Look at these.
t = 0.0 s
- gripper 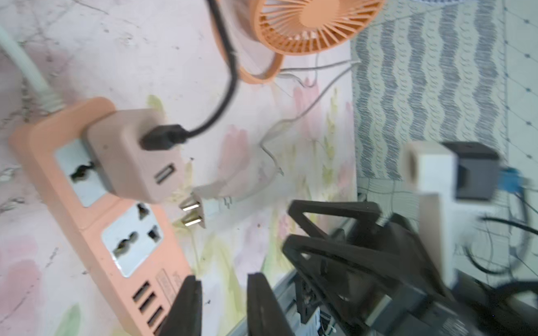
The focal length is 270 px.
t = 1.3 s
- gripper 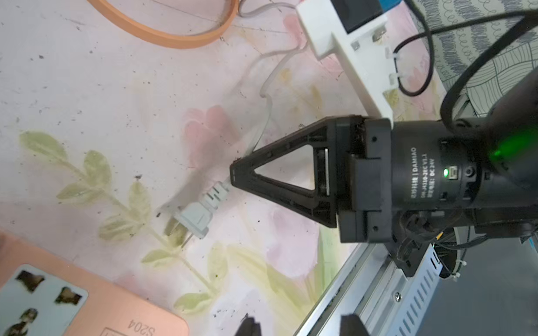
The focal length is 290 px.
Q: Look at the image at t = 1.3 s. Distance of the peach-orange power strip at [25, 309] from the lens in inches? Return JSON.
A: {"result_in": 6.2}
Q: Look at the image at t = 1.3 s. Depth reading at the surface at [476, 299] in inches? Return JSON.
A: {"result_in": 16.3}
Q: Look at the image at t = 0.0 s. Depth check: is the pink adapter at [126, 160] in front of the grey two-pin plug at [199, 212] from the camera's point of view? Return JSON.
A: {"result": true}
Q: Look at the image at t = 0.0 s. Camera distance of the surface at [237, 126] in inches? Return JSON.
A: {"result_in": 11.7}
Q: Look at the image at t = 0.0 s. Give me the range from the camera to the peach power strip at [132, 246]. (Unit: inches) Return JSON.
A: {"result_in": 6.4}
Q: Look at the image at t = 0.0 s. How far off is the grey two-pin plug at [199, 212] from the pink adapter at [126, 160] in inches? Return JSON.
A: {"result_in": 5.4}
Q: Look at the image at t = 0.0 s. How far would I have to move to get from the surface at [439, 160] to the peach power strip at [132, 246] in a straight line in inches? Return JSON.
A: {"result_in": 7.9}
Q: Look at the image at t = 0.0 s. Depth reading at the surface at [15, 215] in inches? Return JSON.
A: {"result_in": 5.2}
